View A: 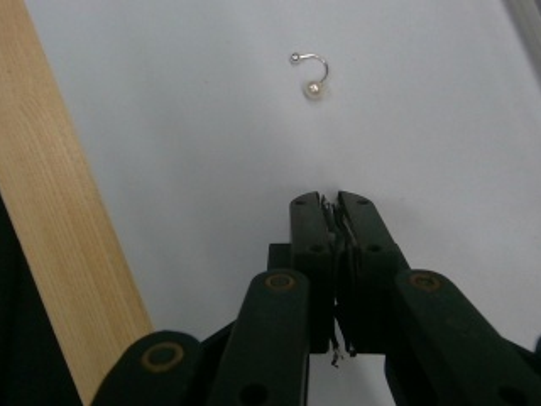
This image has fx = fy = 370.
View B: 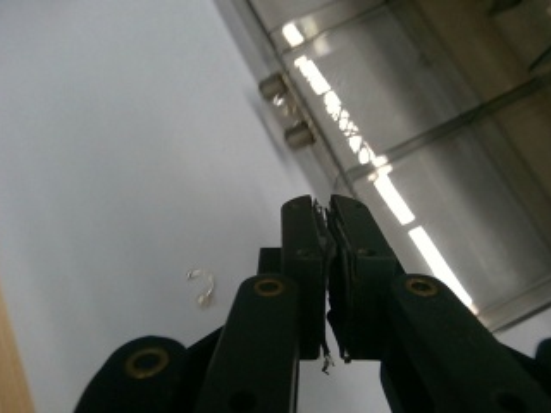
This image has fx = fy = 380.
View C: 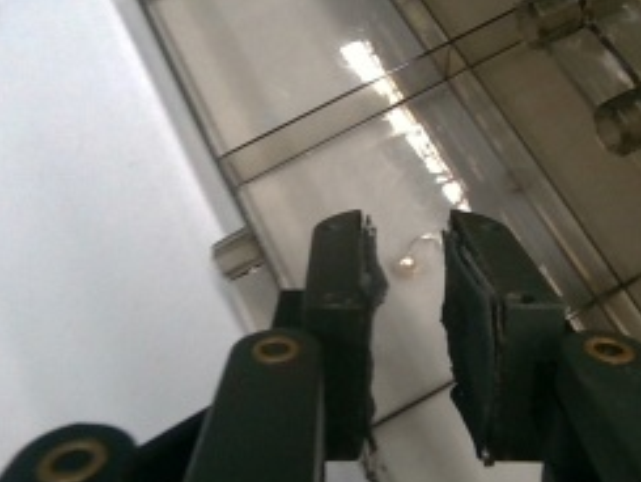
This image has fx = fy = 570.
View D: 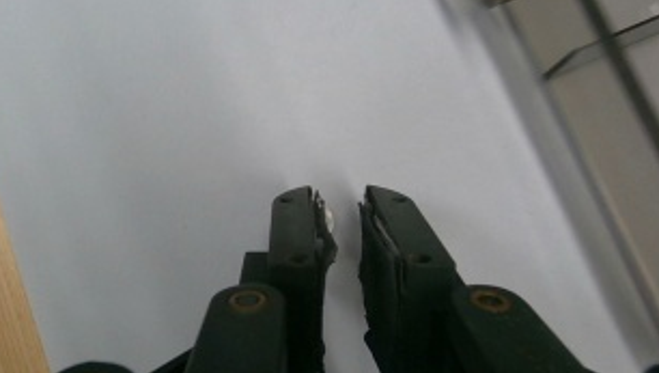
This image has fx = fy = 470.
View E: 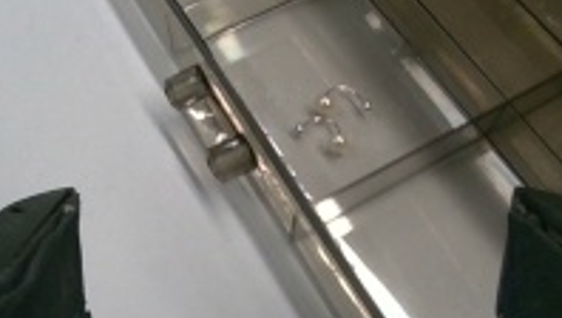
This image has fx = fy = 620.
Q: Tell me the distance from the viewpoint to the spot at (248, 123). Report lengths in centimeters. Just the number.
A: 15.1
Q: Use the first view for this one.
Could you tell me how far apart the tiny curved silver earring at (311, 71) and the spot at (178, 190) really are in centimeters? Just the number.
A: 5.8
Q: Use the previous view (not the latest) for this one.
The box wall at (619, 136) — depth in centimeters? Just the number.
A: 12.3
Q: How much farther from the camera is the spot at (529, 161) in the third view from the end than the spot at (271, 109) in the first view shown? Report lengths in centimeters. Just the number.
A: 3.2
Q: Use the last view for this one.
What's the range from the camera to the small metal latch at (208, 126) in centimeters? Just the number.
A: 17.6
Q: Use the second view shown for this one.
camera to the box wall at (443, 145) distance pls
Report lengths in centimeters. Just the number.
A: 16.4
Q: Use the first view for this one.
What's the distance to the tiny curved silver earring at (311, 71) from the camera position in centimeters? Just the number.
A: 11.4
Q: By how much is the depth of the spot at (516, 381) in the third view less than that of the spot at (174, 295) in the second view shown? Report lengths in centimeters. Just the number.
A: 8.7
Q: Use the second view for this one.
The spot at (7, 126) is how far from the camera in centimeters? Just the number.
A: 18.2
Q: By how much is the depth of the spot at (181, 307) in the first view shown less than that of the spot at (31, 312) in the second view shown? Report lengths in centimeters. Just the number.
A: 3.6
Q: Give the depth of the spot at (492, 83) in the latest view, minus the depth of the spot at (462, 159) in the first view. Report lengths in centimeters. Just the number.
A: 8.8
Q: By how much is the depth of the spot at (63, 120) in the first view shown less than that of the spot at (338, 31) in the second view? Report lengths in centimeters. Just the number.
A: 3.0
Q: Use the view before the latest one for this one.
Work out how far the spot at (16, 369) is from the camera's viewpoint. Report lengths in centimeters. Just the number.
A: 13.6
